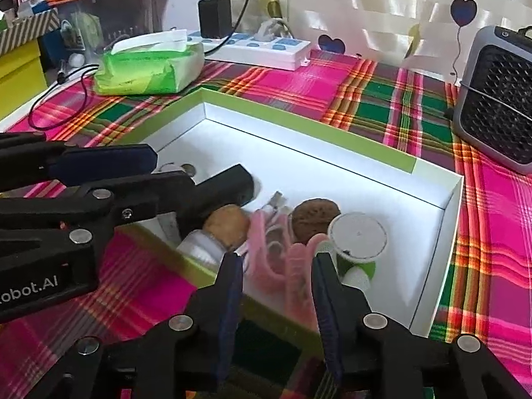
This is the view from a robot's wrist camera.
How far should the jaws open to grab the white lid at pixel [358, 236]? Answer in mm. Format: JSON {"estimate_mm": 32}
